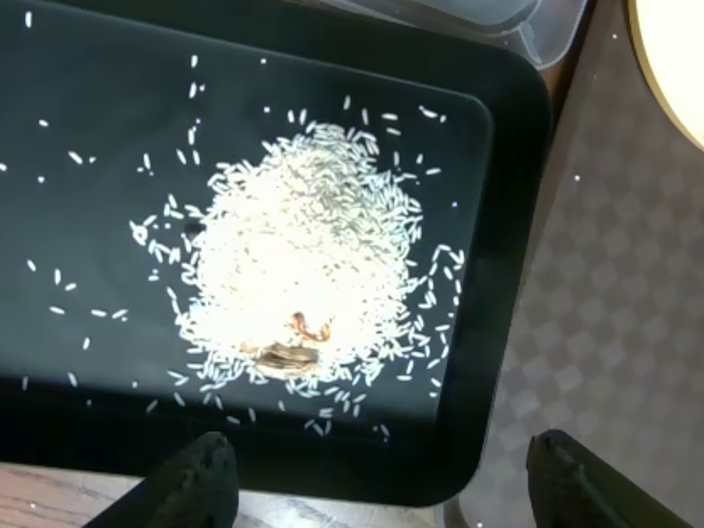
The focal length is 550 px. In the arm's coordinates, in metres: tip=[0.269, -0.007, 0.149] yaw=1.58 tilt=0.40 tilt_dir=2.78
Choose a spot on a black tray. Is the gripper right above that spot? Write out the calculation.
Black tray: at (90, 71)
Where the gripper would land: (326, 311)
Error right in the image ≈ -0.096 m
Error up in the image ≈ 0.102 m
Image right, in the arm's axes = (cos(yaw), sin(yaw)) = (cos(1.58), sin(1.58)) = (-0.009, 1.000)
Image up, in the arm's axes = (-sin(yaw), cos(yaw)) = (-1.000, -0.009)
Move = error right · image right + error up · image up = -0.096 · (-0.009, 1.000) + 0.102 · (-1.000, -0.009) = (-0.101, -0.097) m
New position = tip + move = (0.269, -0.007) + (-0.101, -0.097) = (0.168, -0.104) m
Length of the move = √((-0.101)² + (-0.097)²) = 0.140 m
Lined up (within 0.02 m)? 0.140 ≥ 0.02, so no
